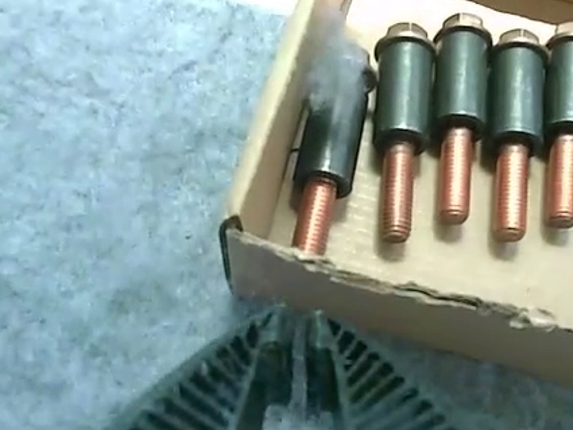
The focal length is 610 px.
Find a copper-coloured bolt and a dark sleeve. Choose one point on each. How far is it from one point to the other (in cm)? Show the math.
Copper-coloured bolt: pixel (453, 175), depth ≈ 18.6 cm
Dark sleeve: pixel (464, 74), depth ≈ 19.5 cm
Gap across the image ≈ 3.3 cm
Depth gap = 19.5 - 18.6 = 0.9 cm
Straight-line distance = sqrt(gap across the image^2 + depth gap^2) = sqrt(3.3^2 + 0.9^2) = 3.4 cm
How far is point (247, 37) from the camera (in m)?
0.212
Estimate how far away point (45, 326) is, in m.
0.161
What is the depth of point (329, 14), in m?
0.161
